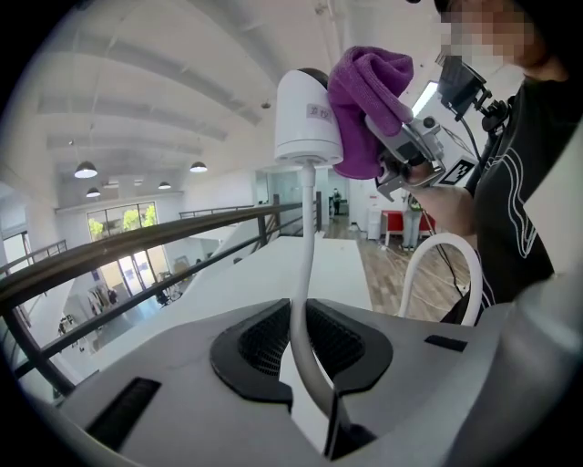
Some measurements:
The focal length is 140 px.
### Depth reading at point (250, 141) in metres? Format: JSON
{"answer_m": 4.38}

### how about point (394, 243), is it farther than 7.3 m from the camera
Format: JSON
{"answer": false}

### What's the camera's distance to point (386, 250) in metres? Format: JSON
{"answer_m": 2.64}

